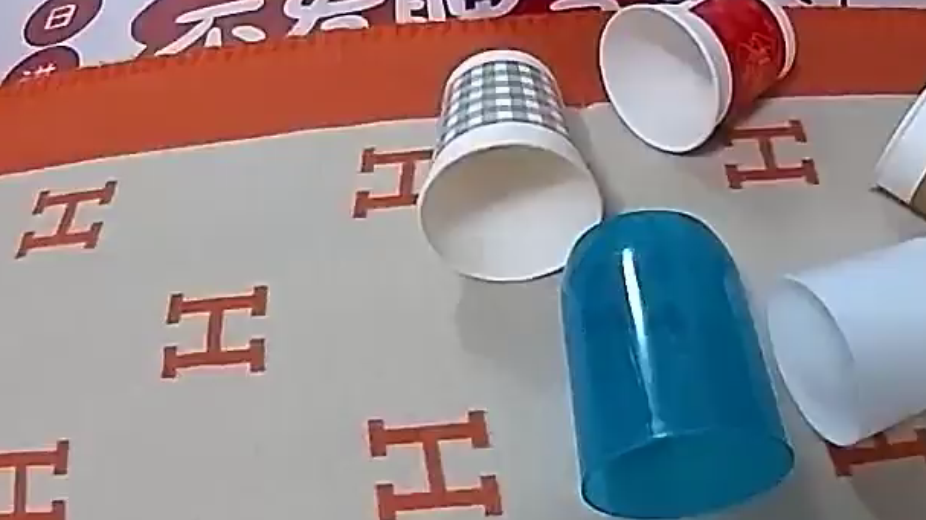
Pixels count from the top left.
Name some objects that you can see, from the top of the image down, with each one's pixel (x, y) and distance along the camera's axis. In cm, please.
checkered paper cup: [507, 194]; 37.9 cm
blue plastic cup: [676, 415]; 29.3 cm

